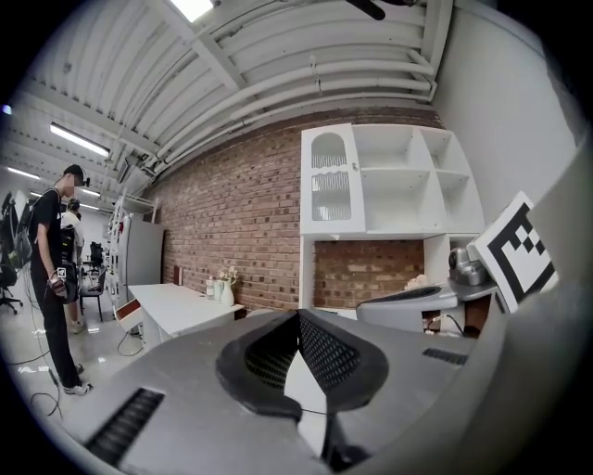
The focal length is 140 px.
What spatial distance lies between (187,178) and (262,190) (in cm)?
140.1

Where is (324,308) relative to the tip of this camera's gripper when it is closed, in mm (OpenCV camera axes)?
(177, 416, 742)

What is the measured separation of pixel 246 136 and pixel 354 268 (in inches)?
67.58

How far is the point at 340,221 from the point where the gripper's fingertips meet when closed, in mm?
559

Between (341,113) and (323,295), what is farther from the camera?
(341,113)

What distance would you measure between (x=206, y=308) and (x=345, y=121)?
1932mm

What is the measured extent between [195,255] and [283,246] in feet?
3.52

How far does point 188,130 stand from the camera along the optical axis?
1.14 metres

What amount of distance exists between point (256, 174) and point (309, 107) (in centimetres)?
88.5

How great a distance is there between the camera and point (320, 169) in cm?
68.5

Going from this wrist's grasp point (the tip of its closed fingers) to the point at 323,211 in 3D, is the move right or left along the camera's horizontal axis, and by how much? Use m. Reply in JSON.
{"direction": "right", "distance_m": 0.123}

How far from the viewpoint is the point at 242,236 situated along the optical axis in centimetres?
116.4

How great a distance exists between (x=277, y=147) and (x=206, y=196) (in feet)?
3.12

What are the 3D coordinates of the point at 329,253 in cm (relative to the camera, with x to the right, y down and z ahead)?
(22.2, 11.5, 92.9)

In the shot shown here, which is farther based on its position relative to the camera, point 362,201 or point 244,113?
point 244,113

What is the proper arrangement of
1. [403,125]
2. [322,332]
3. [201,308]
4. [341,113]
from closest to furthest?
1. [322,332]
2. [403,125]
3. [201,308]
4. [341,113]

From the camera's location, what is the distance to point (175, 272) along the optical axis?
1.39 metres

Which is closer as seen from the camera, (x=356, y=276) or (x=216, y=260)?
(x=356, y=276)

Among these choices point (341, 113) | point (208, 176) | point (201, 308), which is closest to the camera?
point (201, 308)

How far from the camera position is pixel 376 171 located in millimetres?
618

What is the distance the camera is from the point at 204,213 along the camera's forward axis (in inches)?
54.02

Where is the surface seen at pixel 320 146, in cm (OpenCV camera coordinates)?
(13.3, -51.0, 70.5)

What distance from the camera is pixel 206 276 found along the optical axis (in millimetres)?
1251

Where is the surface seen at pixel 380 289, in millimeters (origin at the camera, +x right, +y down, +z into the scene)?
(542, 344, 799)

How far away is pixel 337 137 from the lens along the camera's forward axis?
67.5cm

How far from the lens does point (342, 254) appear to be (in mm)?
903

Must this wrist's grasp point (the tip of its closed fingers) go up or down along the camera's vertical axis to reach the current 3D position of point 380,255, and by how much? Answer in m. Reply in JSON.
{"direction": "down", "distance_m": 0.069}
